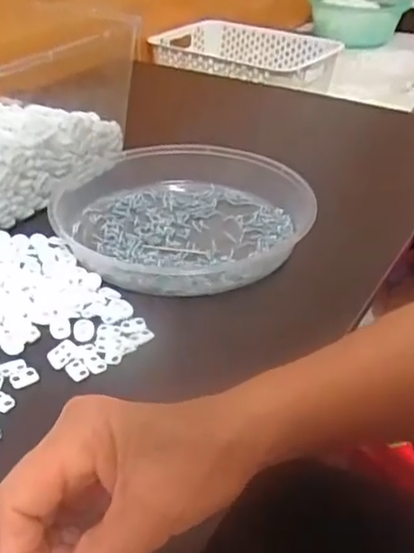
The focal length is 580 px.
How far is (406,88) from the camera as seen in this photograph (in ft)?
4.276

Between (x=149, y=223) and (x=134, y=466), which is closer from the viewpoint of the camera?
(x=134, y=466)

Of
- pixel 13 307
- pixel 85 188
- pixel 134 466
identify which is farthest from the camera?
pixel 85 188

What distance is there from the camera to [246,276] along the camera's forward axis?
1.598 feet

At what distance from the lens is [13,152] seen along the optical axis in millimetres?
533

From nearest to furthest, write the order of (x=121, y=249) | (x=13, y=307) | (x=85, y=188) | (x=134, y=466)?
(x=134, y=466)
(x=13, y=307)
(x=121, y=249)
(x=85, y=188)

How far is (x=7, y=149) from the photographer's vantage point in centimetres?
52.8

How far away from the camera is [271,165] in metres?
0.612

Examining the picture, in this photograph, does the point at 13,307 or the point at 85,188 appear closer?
the point at 13,307

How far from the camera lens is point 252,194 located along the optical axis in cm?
62.3

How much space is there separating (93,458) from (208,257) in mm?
324

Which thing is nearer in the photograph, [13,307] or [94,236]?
[13,307]

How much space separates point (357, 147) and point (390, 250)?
0.579ft

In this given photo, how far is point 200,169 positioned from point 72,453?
478 mm

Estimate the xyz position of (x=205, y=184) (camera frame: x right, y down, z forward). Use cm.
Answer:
(-0.3, -9.5, 64.3)

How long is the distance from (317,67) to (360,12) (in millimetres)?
678

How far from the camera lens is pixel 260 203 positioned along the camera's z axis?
60.6 cm

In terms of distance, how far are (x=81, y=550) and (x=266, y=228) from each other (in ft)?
1.301

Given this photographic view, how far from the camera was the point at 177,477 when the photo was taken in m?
0.212

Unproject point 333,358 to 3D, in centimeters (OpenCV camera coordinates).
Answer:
(6.6, 4.4, 30.7)

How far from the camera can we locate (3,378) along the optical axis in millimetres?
387

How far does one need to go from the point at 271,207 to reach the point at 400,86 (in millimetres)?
845

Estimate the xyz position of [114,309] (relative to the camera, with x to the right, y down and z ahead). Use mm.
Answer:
(-73, 27, 453)
